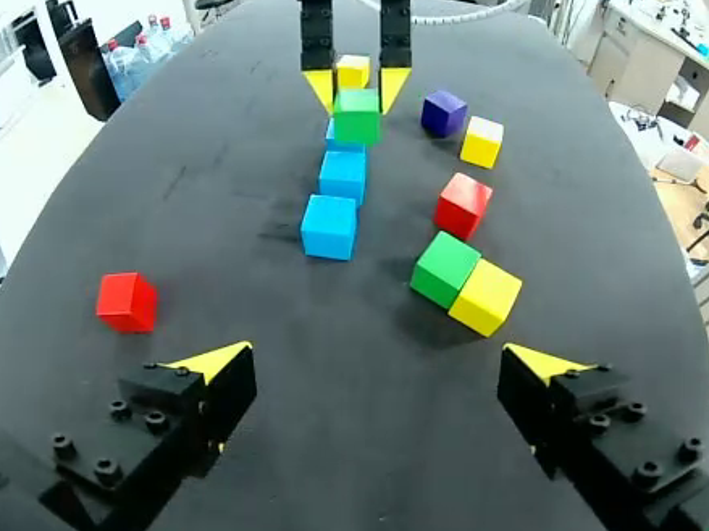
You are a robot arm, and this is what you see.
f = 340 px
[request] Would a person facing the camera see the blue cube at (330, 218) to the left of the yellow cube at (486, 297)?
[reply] No
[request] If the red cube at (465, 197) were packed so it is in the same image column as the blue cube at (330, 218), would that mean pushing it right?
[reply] No
